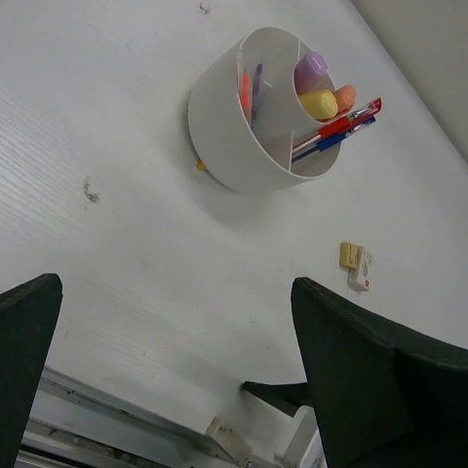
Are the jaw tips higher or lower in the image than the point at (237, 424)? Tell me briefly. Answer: The jaw tips are higher in the image.
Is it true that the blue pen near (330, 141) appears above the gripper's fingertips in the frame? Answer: Yes.
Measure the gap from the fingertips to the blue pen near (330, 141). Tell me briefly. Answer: The blue pen near (330, 141) sits 298 mm from the gripper's fingertips.
